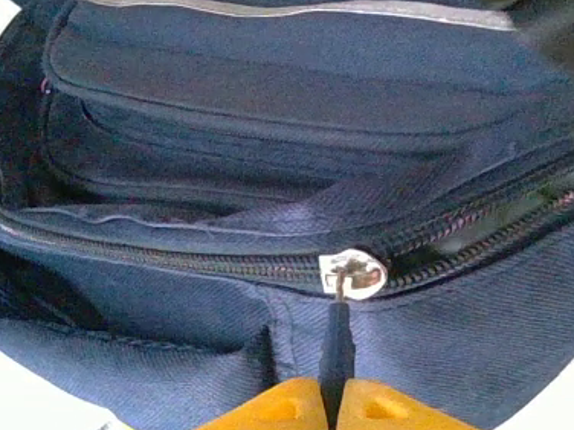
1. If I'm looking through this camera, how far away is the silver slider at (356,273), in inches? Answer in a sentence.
The silver slider at (356,273) is at a depth of 4.8 inches.
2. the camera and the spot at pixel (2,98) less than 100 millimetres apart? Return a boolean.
false
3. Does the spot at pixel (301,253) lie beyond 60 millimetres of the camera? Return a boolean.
true
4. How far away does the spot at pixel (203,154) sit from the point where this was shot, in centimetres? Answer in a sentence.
The spot at pixel (203,154) is at a depth of 20.7 centimetres.
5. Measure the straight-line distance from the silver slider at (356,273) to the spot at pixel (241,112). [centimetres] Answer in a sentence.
Taking depth into account, the silver slider at (356,273) and the spot at pixel (241,112) are 9.1 centimetres apart.
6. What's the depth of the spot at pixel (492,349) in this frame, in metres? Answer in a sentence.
In this image, the depth of the spot at pixel (492,349) is roughly 0.146 metres.
